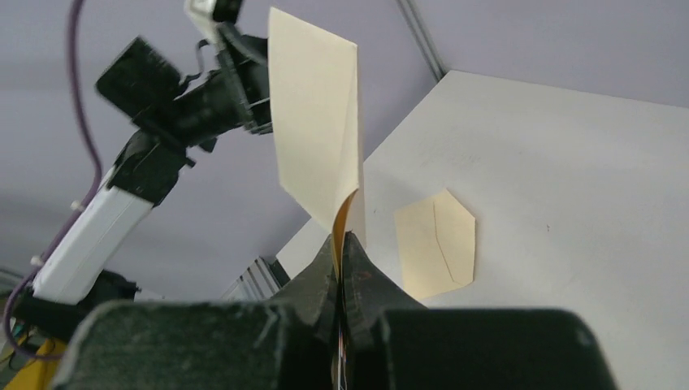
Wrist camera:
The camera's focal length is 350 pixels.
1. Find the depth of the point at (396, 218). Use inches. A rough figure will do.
30 inches
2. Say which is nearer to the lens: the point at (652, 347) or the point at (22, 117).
The point at (652, 347)
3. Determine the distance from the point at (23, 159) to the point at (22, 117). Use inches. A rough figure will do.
3 inches
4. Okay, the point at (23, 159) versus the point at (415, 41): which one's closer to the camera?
The point at (23, 159)
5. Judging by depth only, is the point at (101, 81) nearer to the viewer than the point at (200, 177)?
Yes
